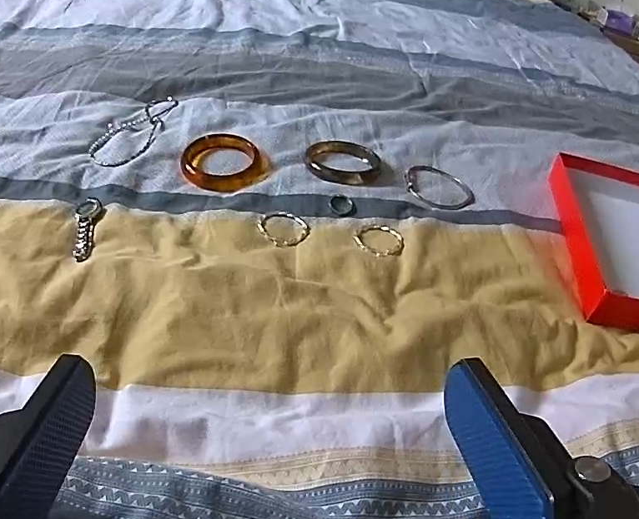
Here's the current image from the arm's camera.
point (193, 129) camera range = 20 inches
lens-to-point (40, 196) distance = 16 inches
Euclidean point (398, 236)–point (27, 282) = 11 inches
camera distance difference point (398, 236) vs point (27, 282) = 4 inches
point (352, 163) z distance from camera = 20 inches
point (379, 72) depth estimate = 27 inches
